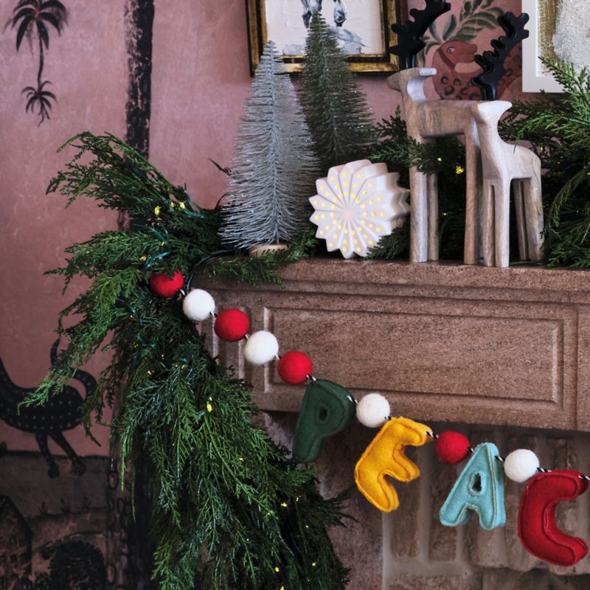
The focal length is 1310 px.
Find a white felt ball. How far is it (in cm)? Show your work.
Pixel: (521, 464)
Opposite edges: (506, 476), (535, 454)
Apparent span = √((535 - 506)² + (476 - 454)²) = 36 px
Actual span ≈ 4.1 cm
Depth = focal length · actual span / apparent span = 1310 · 4.1 / 36 = 149.2 cm
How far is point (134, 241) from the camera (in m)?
1.60
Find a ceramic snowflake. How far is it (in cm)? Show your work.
Pixel: (358, 206)
Opposite edges: (321, 238), (397, 173)
Apparent span = √((397 - 321)² + (238 - 173)²) = 100 px
Actual span ≈ 12.2 cm
Depth = focal length · actual span / apparent span = 1310 · 12.2 / 100 = 159.8 cm
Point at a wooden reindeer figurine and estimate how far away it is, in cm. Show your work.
Pixel: (427, 184)
Opposite edges: (427, 68), (465, 262)
Apparent span = √((465 - 427)² + (262 - 68)²) = 198 px
Actual span ≈ 23.6 cm
Depth = focal length · actual span / apparent span = 1310 · 23.6 / 198 = 156.1 cm
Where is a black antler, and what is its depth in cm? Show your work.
Pixel: (499, 54)
Opposite edges: (481, 99), (523, 12)
Apparent span = √((523 - 481)² + (99 - 12)²) = 97 px
Actual span ≈ 11.1 cm
Depth = focal length · actual span / apparent span = 1310 · 11.1 / 97 = 149.9 cm
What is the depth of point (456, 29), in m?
1.80
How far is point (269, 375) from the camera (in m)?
1.67
